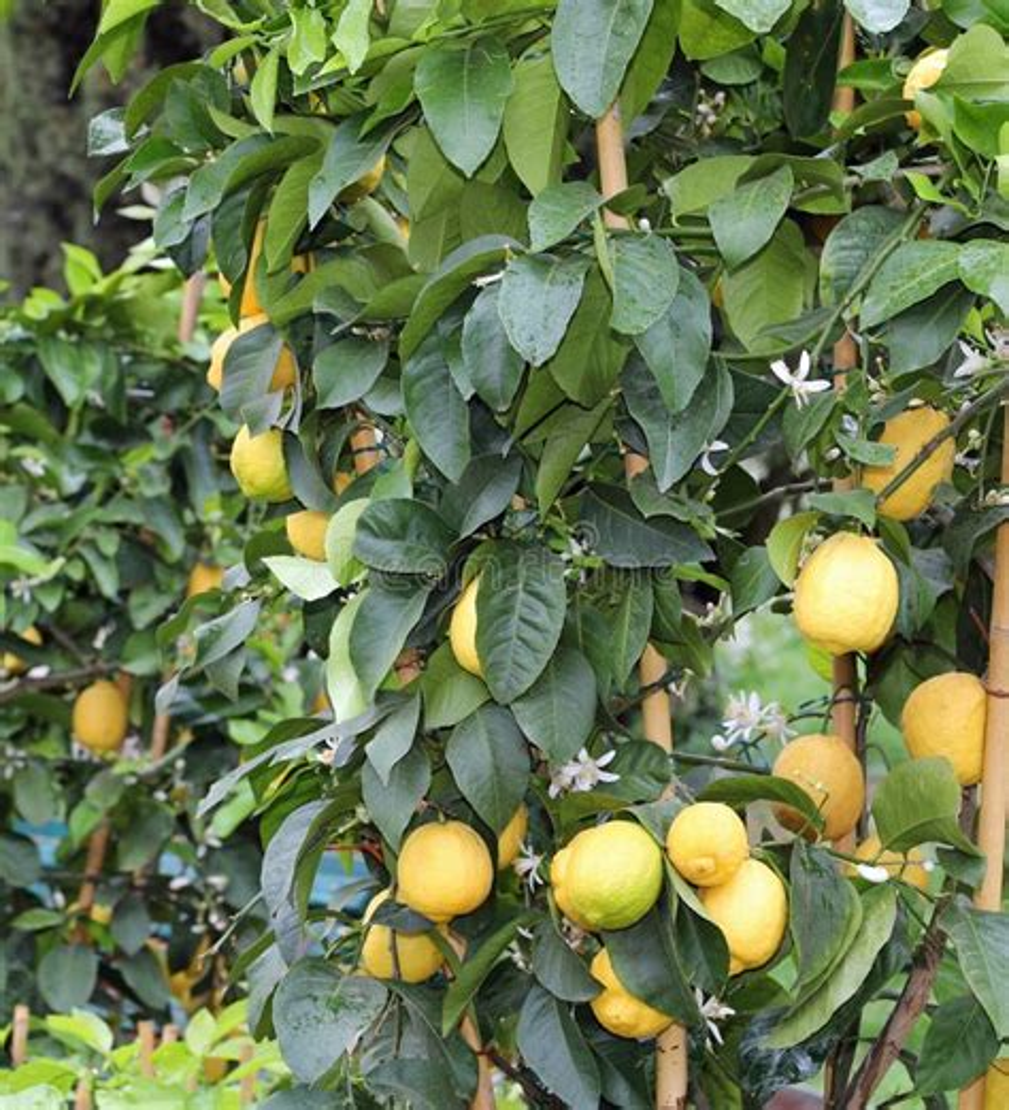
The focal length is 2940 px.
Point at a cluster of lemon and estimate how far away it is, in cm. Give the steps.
Pixel: (435, 893)
Opposite edges: (371, 974), (520, 806)
Span in the image = √((520 - 371)² + (974 - 806)²) = 225 px
Real span ≈ 14.2 cm
Distance from the camera = focal length · real span / span in the image = 2940 · 14.2 / 225 = 185.5 cm
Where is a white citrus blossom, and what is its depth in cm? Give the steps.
Pixel: (582, 774)
Opposite edges: (550, 787), (616, 757)
Span in the image = √((616 - 550)² + (787 - 757)²) = 72 px
Real span ≈ 4.6 cm
Distance from the camera = focal length · real span / span in the image = 2940 · 4.6 / 72 = 187.8 cm
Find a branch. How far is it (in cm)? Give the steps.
Pixel: (899, 1017)
Opposite edges: (854, 1108), (941, 906)
Span in the image = √((941 - 854)² + (1108 - 906)²) = 220 px
Real span ≈ 14.4 cm
Distance from the camera = focal length · real span / span in the image = 2940 · 14.4 / 220 = 192.4 cm
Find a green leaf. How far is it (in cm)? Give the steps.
Pixel: (841, 972)
Opposite edges: (786, 1047), (895, 889)
Span in the image = √((895 - 786)² + (1047 - 889)²) = 192 px
Real span ≈ 11.7 cm
Distance from the camera = focal length · real span / span in the image = 2940 · 11.7 / 192 = 179.2 cm
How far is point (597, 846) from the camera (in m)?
1.761
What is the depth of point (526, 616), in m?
1.776
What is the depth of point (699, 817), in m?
1.754
